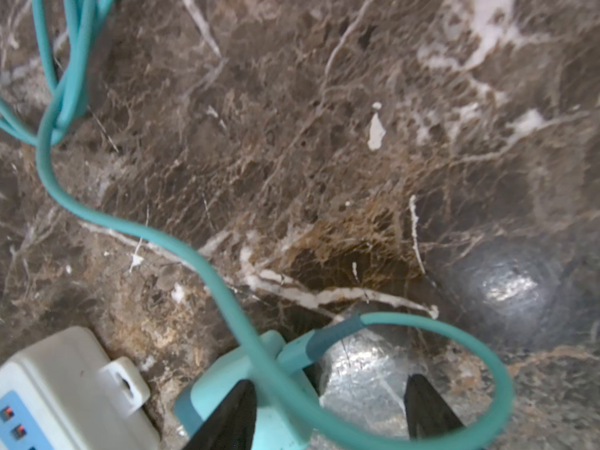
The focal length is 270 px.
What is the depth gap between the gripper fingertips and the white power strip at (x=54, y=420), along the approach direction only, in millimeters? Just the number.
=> 9
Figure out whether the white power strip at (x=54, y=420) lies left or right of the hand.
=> left
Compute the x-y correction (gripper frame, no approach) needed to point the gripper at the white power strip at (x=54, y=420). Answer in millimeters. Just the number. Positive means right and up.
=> (-124, -33)
